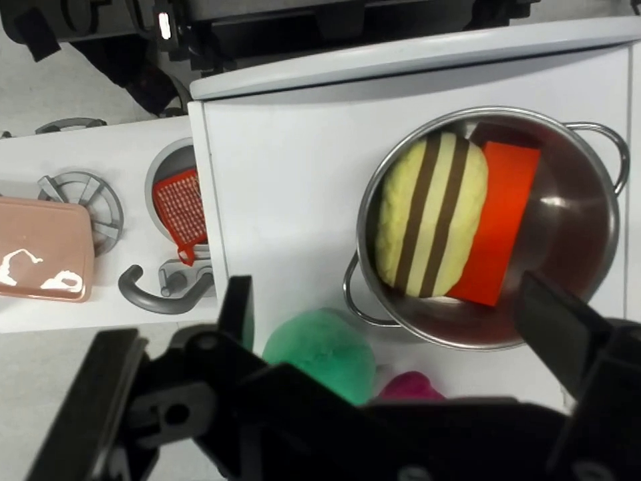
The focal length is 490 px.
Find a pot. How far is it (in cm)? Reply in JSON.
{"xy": [581, 220], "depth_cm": 25.8}
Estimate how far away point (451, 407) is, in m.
0.095
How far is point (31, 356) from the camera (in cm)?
134.4
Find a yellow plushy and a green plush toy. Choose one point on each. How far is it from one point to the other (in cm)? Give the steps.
Yellow plushy: at (431, 214), depth ≈ 24.8 cm
Green plush toy: at (320, 355), depth ≈ 26.8 cm
Difference in the image plane ≈ 9.4 cm
Depth difference = 26.8 − 24.8 = 2.0 cm
Total distance = √(difference in the image plane² + depth difference²) = √(9.4² + 2.0²) = 9.6 cm
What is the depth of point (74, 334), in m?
1.311
